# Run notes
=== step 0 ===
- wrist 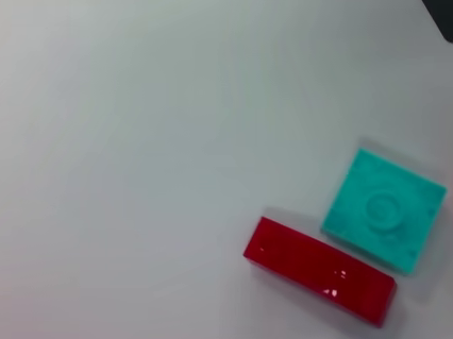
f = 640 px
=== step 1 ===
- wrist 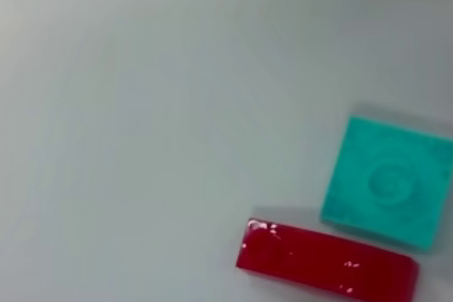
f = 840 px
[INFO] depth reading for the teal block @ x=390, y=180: 9.4 inches
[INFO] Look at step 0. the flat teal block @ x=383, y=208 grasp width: 1.2 inches
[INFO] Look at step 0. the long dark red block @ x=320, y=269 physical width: 0.6 inches
